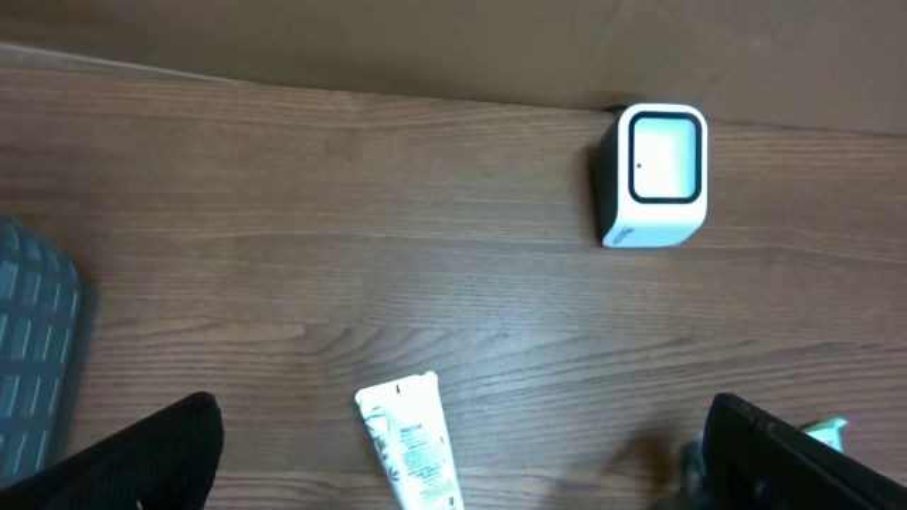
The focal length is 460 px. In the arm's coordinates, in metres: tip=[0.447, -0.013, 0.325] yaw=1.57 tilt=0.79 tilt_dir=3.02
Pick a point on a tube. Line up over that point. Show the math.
Tube: at (401, 410)
Spot straight below the gripper: (408, 413)
Gap right in the image ~ -0.005 m
Gap up in the image ~ 0.003 m
Image right, in the arm's axes = (cos(yaw), sin(yaw)) = (cos(1.57), sin(1.57)) = (0.001, 1.000)
Image up, in the arm's axes = (-sin(yaw), cos(yaw)) = (-1.000, 0.001)
Move = gap right * image right + gap up * image up = -0.005 * (0.001, 1.000) + 0.003 * (-1.000, 0.001) = (-0.003, -0.005) m
Target = tip + move = (0.447, -0.013) + (-0.003, -0.005) = (0.444, -0.018) m
Length of the move = sqrt((-0.003)**2 + (-0.005)**2) = 0.006 m
Lined up already (within 0.02 m)? 0.006 < 0.02, so yes
